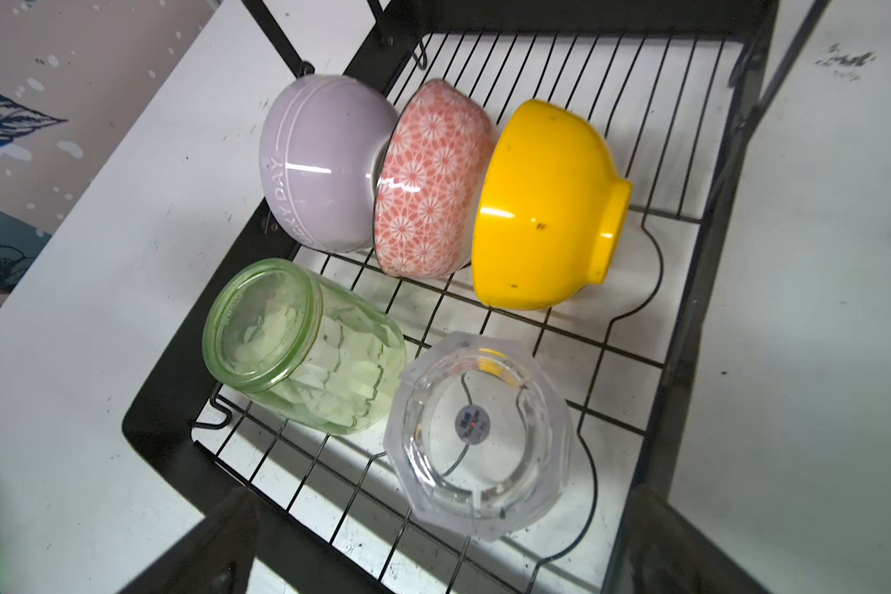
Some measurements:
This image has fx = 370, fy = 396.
1. Given the dish rack located at (641,48), is the pink-patterned bowl located at (439,152) left or right of it in the image?
left
2. If the lilac bowl located at (332,120) stays put, which way does the dish rack located at (641,48) go to reach it, right or left?
left
3. Do the gripper's fingertips sit within 20 cm of the yellow bowl located at (553,205), measured in a straight line?
yep
4. In the picture, does the path from the dish rack located at (641,48) to the pink-patterned bowl located at (439,152) go down or up?
down
5. The dish rack located at (641,48) doesn't move, so does the yellow bowl located at (553,205) have to travel farther from the camera or closer to the camera to get to it?
farther
6. What is the depth of the dish rack located at (641,48) relative to the pink-patterned bowl located at (439,152), as seen from the camera: farther or closer?
farther
